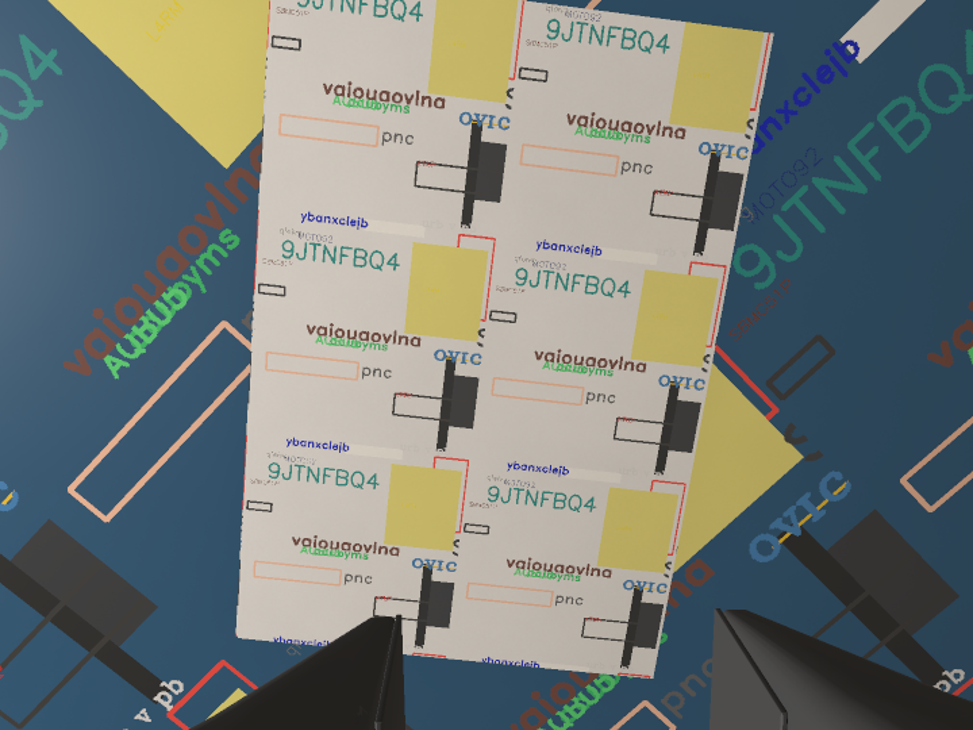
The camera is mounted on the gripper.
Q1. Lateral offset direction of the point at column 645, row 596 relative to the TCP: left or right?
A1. Right

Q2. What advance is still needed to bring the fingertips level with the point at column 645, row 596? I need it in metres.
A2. 0.149 m

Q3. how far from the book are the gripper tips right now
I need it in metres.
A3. 0.148 m

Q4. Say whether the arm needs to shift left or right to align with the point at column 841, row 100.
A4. Right

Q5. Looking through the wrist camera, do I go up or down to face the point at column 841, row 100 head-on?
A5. Up

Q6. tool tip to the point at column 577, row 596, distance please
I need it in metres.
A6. 0.165 m

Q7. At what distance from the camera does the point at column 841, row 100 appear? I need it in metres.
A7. 0.232 m

